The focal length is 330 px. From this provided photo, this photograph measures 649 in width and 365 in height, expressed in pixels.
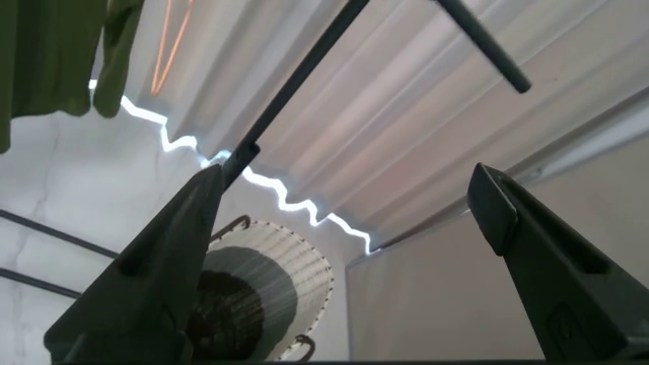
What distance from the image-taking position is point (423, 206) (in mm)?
1631

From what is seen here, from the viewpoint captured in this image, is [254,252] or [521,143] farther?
[521,143]

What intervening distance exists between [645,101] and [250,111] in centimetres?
137.2

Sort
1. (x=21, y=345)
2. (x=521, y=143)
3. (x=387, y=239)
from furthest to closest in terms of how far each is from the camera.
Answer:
(x=387, y=239) → (x=521, y=143) → (x=21, y=345)

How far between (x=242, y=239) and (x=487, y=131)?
40.55 inches

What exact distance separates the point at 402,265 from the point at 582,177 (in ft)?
2.391

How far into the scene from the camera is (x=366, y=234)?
1845 millimetres

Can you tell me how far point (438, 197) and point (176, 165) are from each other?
1186mm

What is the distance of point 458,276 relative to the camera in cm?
119.2

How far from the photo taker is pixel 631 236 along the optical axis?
864mm

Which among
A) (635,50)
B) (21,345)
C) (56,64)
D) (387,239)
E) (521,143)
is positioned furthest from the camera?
(387,239)

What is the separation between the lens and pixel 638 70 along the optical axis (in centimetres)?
106.1

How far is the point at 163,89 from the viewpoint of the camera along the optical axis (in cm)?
131.8

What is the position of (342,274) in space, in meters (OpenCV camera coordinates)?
(0.098, 0.466, 1.634)

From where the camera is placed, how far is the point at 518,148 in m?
1.332

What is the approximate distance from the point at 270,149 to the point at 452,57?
0.822 metres

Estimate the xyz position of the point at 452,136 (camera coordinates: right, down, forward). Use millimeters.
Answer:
(531, -183, 1331)

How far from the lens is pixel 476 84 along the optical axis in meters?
1.174

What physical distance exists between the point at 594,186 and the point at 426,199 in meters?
0.692

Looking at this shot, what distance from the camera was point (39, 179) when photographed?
0.976 meters

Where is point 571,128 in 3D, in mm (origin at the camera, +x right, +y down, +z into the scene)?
(955, -203, 1237)

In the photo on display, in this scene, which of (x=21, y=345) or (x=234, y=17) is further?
(x=234, y=17)
